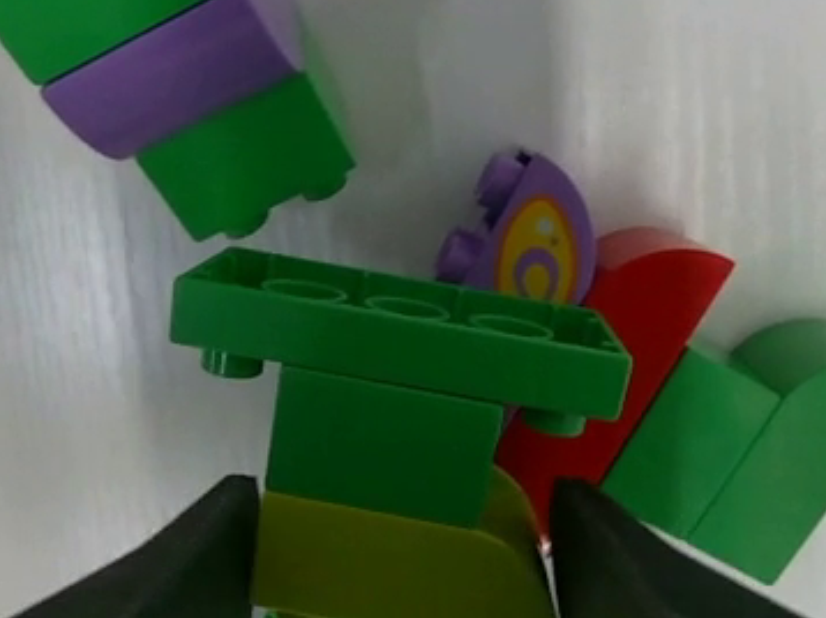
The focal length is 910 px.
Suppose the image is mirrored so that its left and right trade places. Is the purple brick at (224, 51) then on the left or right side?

right

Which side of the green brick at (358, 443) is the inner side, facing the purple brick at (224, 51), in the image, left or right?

left

